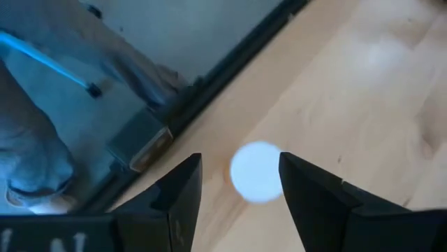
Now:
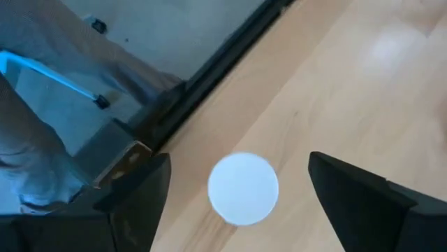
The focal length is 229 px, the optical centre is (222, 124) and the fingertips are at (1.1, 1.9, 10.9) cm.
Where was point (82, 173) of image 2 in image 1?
[119, 155]
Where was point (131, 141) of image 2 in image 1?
[162, 128]
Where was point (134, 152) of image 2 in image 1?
[162, 138]
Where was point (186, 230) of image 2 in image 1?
[201, 210]
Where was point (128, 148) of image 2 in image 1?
[160, 134]
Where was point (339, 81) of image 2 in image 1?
[336, 86]
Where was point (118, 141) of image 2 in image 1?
[151, 127]
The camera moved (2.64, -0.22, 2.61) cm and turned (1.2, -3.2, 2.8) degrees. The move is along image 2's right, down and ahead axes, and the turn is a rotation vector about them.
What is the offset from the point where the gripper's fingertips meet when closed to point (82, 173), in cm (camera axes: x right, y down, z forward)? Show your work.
Same point in image 1: (119, 155)
Lens distortion: small
Corrected for the turn = (119, 155) rotated by (-1.2, 3.2, -2.8) degrees = (135, 164)
Shift in x = 135 - 82 = 53 px
Pixels from centre = 135 - 222 = -87 px
Depth = (focal length × move right - pixels from centre × move ahead) / shift = (229 × 2.64 - (-87) × 2.61) / 53 = (604.56 - (-227.07)) / 53 = 831.63 / 53 = 15.7 cm
Right of the camera = (x - centre x) × depth / focal length = (82 - 222) × 15.7 / 229 = -9.6 cm
Down from the camera = (y - centre y) × depth / focal length = (173 - 124) × 15.7 / 229 = 3.4 cm
Offset = (right, down, depth) - fingertips = (-9.6, 3.4, 15.7) - (1.1, 1.9, 10.9) = (-10.7, 1.5, 4.8) cm
If I closed now, would that point be between the fingertips? no
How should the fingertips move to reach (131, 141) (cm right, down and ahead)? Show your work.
Same point in image 1: (162, 128)
Lens distortion: small
Corrected for the turn = (162, 128) rotated by (-1.2, 3.2, -2.8) degrees = (176, 135)
Shift in x = 176 - 131 = 45 px
Pixels from centre = 176 - 222 = -46 px
Depth = (focal length × move right - pixels from centre × move ahead) / shift = (229 × 2.64 - (-46) × 2.61) / 45 = (604.56 - (-120.06)) / 45 = 724.62 / 45 = 16.1 cm
Right of the camera = (x - centre x) × depth / focal length = (131 - 222) × 16.1 / 229 = -6.4 cm
Down from the camera = (y - centre y) × depth / focal length = (141 - 124) × 16.1 / 229 = 1.2 cm
Offset = (right, down, depth) - fingertips = (-6.4, 1.2, 16.1) - (1.1, 1.9, 10.9) = (-7.5, -0.7, 5.2) cm
If I closed now, would that point be between the fingertips? no
